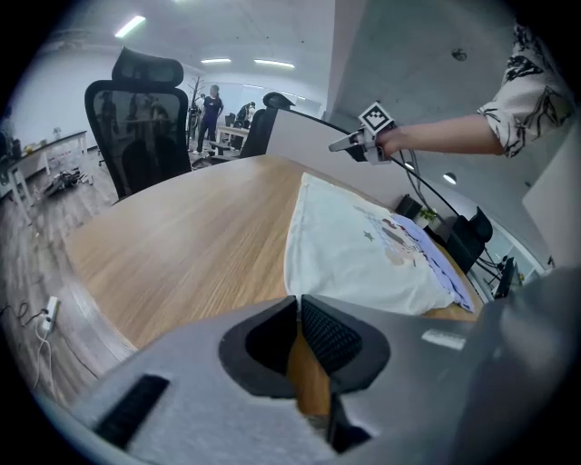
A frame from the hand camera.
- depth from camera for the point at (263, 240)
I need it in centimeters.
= 16.7
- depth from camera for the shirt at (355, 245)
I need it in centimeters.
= 23.0
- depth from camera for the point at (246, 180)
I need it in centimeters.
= 29.2
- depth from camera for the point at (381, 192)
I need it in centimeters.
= 71.1
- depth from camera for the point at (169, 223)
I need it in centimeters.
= 12.8
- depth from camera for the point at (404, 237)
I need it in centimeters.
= 38.6
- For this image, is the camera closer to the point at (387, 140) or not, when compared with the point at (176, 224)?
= Nope
